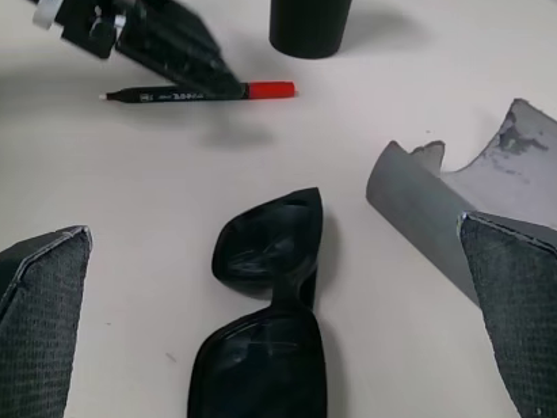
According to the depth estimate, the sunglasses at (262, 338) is 19.8 cm from the camera.
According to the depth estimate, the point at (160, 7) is 28.7 cm from the camera.
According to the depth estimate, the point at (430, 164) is 30.5 cm from the camera.
